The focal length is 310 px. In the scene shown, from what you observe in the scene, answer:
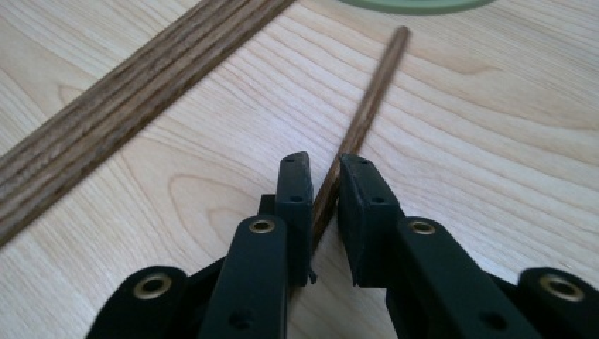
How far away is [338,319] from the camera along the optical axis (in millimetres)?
95

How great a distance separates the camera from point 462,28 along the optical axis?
0.15m

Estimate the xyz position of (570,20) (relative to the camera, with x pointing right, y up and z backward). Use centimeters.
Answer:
(13.7, 7.5, -15.4)

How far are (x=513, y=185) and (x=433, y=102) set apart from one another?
0.04m

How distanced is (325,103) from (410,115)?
0.04 m

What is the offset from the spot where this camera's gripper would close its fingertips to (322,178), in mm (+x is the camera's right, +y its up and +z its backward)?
(0, 3, -4)

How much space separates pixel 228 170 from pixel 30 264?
0.07 metres

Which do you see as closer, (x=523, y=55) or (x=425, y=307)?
(x=425, y=307)

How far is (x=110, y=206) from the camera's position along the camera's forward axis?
0.11 meters

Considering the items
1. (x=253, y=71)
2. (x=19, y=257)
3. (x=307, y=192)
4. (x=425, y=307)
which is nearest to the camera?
(x=425, y=307)

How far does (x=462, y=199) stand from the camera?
0.11m

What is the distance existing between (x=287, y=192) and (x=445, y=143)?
3.08 inches

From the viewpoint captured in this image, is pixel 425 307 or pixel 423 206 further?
pixel 423 206

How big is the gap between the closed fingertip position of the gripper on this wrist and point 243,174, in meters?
0.03

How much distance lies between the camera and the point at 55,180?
0.372ft

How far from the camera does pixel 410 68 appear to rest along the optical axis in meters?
0.14

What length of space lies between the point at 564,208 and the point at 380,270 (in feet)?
0.28

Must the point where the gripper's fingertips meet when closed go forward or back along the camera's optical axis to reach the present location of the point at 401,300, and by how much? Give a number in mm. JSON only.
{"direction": "back", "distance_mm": 46}

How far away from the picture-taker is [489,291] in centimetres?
5.0

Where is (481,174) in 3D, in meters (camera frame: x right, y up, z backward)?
(0.070, -0.002, -0.117)

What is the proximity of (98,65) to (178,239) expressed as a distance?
0.10 m

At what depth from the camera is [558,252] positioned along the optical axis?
0.10 meters

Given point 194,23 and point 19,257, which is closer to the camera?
point 19,257

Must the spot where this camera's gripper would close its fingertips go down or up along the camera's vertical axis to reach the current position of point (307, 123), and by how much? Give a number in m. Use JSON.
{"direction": "up", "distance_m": 0.026}

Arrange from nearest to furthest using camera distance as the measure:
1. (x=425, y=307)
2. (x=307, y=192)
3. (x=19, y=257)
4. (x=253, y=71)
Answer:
1. (x=425, y=307)
2. (x=307, y=192)
3. (x=19, y=257)
4. (x=253, y=71)

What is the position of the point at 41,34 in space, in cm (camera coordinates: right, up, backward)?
(-13.0, 6.8, -15.4)

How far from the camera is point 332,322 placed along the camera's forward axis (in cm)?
9.5
